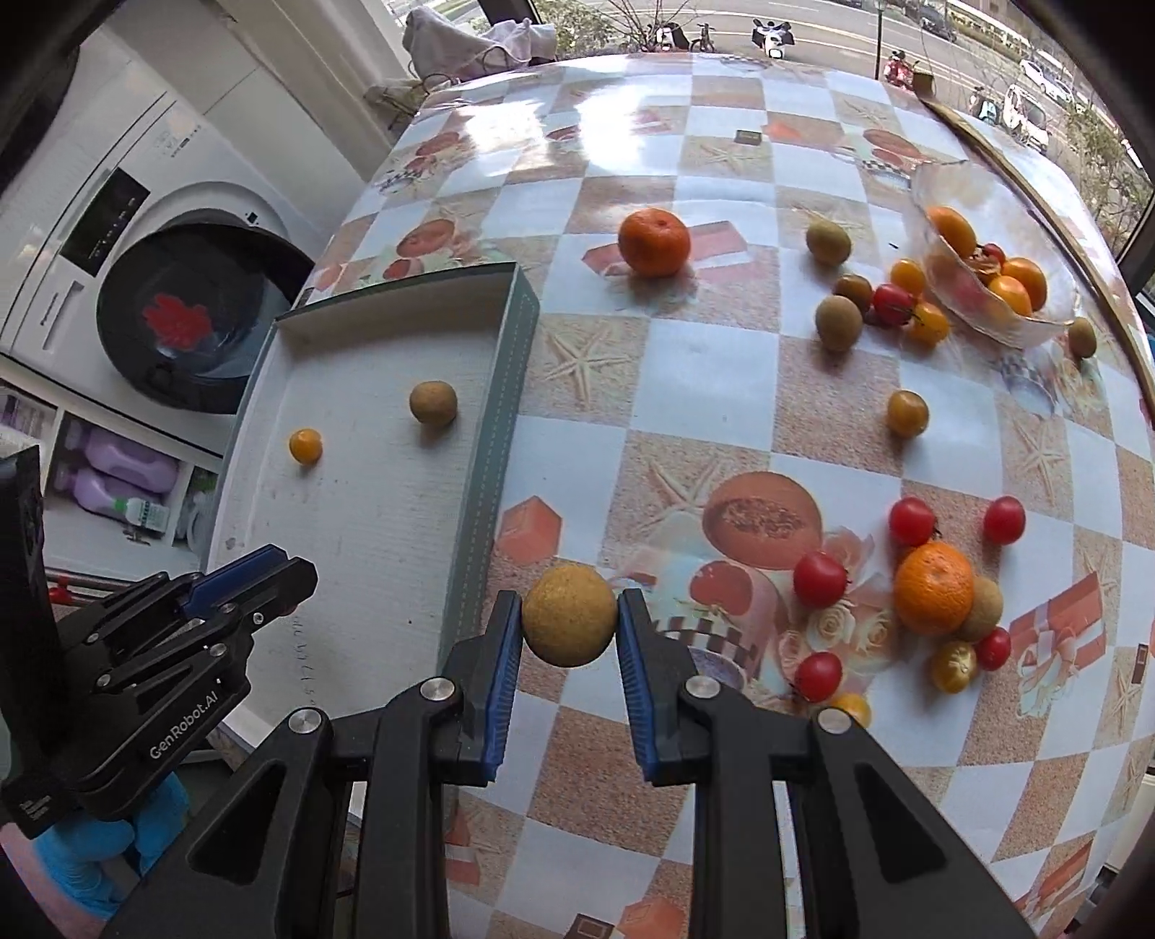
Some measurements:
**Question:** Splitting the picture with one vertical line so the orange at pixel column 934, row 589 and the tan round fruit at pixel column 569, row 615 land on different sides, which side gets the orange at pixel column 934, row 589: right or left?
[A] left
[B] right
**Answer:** [B]

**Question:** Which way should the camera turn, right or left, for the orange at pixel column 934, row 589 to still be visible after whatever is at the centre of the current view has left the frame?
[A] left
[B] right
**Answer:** [B]

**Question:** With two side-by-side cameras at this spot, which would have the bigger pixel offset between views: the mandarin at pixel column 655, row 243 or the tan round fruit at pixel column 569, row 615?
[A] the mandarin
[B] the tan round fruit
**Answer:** [B]

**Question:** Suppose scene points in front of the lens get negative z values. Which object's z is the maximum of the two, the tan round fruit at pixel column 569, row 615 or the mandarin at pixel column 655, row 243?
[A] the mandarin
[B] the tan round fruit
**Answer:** [B]

